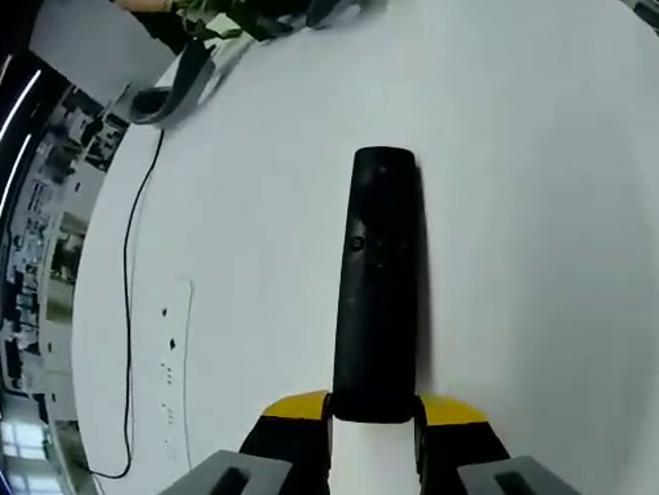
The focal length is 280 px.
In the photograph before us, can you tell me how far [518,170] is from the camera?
0.138m

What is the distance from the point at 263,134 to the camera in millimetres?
250

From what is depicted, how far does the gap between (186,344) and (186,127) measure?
0.307 meters

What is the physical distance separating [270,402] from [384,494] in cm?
9.8

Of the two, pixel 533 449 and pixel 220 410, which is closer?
pixel 533 449

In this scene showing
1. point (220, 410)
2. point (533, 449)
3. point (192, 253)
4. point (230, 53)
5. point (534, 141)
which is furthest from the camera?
point (230, 53)

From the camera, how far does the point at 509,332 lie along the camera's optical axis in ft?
0.387

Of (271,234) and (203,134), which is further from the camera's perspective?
(203,134)

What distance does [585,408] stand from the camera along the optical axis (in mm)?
82

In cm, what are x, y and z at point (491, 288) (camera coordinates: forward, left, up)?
(12.9, -8.5, -2.2)

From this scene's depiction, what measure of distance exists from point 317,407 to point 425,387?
0.070 metres

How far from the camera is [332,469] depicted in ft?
0.448

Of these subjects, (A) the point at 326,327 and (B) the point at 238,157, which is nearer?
(A) the point at 326,327

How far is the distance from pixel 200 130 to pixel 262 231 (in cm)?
21.8

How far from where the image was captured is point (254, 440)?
0.229ft

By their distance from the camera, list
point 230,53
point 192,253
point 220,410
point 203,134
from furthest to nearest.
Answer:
point 230,53 > point 203,134 > point 192,253 > point 220,410

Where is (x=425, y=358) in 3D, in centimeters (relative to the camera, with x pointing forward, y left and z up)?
(13.5, -5.0, -6.0)

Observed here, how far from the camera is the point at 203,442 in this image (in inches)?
7.38

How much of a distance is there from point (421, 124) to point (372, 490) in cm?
24.9

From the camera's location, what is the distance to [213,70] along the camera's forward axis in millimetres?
346

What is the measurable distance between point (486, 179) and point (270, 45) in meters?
0.373

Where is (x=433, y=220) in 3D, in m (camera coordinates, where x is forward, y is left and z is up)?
(0.155, -0.060, 0.016)

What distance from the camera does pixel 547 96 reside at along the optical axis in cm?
13.9
